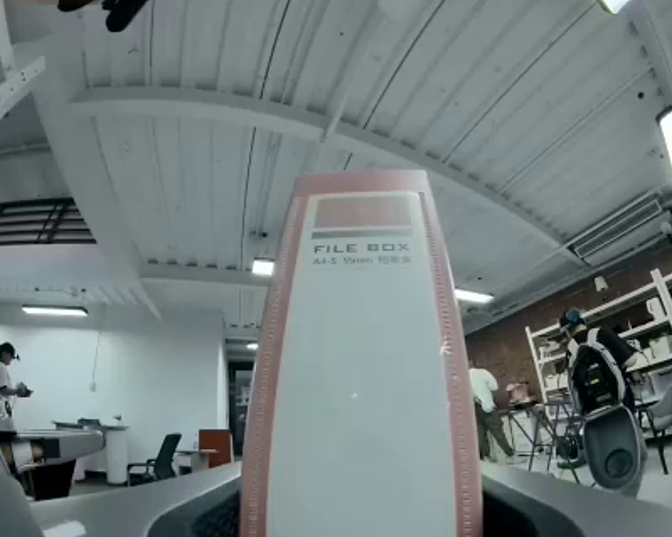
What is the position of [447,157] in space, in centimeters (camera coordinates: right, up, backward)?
(88.2, 95.0, -199.2)

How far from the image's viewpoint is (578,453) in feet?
5.273

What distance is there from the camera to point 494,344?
4.024 meters

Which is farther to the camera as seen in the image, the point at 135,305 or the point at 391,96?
the point at 135,305

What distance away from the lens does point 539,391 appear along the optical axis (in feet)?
9.666

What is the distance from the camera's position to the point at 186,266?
115.42 inches

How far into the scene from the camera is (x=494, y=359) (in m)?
3.915

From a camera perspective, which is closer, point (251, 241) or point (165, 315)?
point (251, 241)

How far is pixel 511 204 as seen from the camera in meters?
2.287

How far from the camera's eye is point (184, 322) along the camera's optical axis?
379.5 cm

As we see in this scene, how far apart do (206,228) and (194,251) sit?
0.433 m

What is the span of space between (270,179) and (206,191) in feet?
1.864

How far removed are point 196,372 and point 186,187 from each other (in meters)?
2.759

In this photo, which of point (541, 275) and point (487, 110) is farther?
point (541, 275)

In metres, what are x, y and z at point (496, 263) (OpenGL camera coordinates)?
(2.220, 0.155, -3.225)

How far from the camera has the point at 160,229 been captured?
2423 mm

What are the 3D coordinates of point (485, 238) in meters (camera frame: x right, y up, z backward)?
(1.765, 0.428, -2.804)

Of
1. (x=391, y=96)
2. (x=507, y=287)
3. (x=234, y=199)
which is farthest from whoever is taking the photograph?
(x=507, y=287)

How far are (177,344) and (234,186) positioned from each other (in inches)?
111.42

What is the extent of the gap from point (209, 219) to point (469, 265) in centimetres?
318.0

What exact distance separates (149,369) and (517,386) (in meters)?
5.727

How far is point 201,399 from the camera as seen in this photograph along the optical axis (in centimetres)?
327.1

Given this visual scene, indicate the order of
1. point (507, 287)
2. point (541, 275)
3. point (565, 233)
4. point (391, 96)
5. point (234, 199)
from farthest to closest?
1. point (507, 287)
2. point (541, 275)
3. point (565, 233)
4. point (234, 199)
5. point (391, 96)
